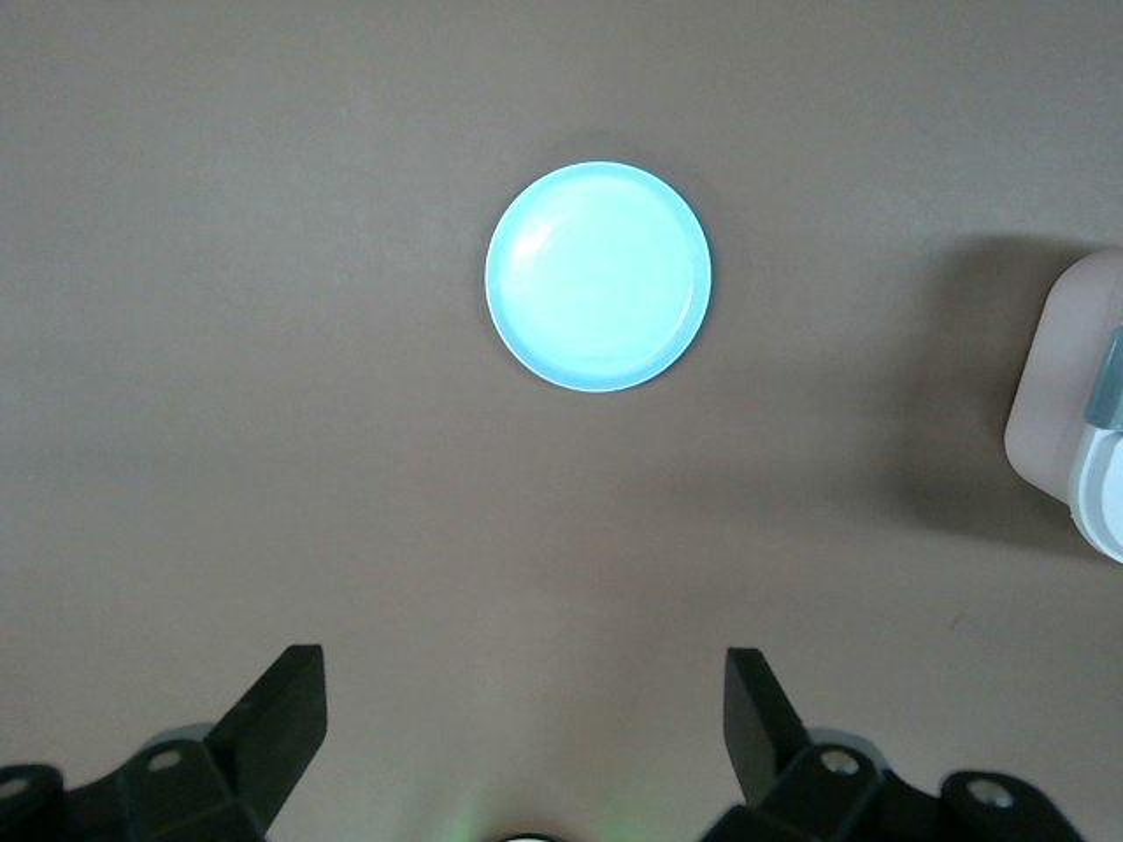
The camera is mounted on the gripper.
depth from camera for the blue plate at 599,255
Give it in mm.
565 millimetres
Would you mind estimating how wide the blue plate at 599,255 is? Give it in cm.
18 centimetres
